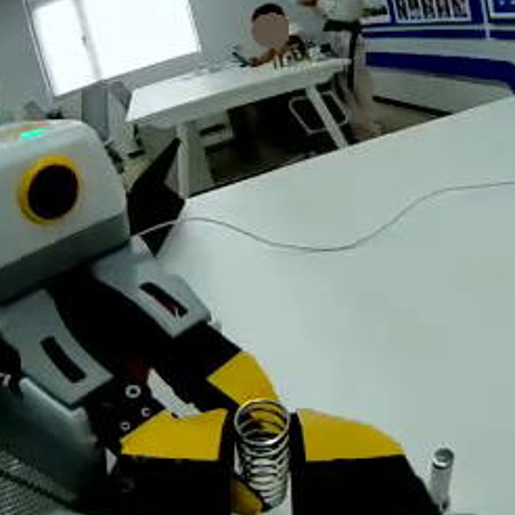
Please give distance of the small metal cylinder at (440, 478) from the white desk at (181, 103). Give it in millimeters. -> 2113
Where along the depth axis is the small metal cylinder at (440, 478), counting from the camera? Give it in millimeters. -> 185
